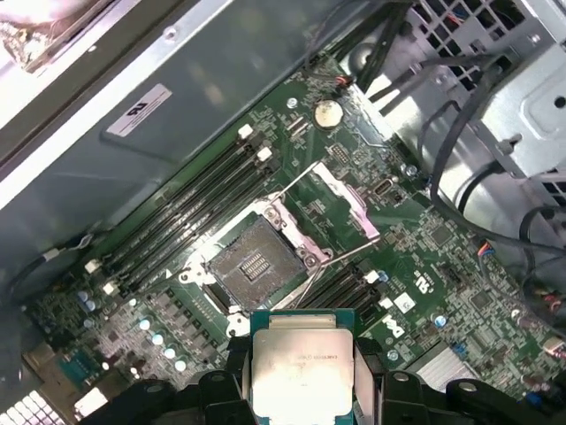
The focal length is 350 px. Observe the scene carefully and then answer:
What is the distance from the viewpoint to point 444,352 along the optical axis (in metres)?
0.26

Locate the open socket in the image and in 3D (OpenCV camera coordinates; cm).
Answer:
[254,266], at (-2.2, 3.7, 26.3)

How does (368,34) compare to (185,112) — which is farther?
(368,34)

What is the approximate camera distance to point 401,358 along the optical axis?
270 mm

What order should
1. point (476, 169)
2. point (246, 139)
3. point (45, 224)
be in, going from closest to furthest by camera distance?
1. point (45, 224)
2. point (246, 139)
3. point (476, 169)

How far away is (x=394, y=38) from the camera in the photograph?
0.27 metres

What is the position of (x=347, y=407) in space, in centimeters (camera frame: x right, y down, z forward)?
(2.7, 8.0, 14.6)

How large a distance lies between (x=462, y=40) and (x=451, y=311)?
193 mm

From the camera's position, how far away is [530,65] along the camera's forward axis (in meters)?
0.18

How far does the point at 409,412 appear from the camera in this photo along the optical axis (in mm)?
89

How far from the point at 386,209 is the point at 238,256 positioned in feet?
0.38

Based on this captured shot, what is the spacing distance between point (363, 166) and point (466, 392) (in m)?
0.19

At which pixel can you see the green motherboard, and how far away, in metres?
(442, 243), 0.264 metres

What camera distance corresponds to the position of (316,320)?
148mm

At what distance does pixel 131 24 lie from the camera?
0.363 feet

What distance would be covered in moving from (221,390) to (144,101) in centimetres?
11.6

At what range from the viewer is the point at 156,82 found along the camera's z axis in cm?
14.1

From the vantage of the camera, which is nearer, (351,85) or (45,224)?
(45,224)

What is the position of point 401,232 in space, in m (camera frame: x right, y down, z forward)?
(0.090, 0.012, 0.264)
